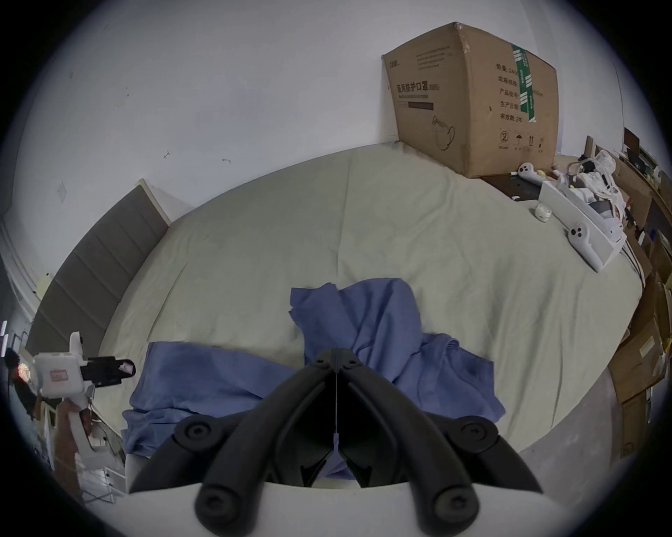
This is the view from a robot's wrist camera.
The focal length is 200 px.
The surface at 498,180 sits 44.3 cm from the camera.
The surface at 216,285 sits 39.6 cm from the camera.
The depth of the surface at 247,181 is 96.9 cm.
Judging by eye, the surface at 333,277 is 33.2 cm from the camera.
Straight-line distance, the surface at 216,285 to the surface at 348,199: 38.9 cm.
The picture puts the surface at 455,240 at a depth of 32.3 cm.
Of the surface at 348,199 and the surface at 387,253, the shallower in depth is the surface at 387,253.
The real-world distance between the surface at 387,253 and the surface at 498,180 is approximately 49.7 cm.
